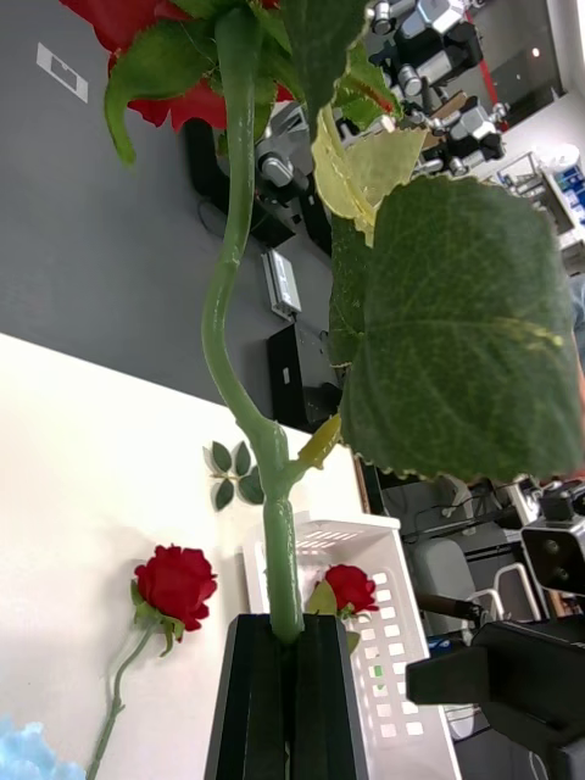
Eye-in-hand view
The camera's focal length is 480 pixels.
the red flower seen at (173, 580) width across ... 6.8 cm
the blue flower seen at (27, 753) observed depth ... 27.5 cm
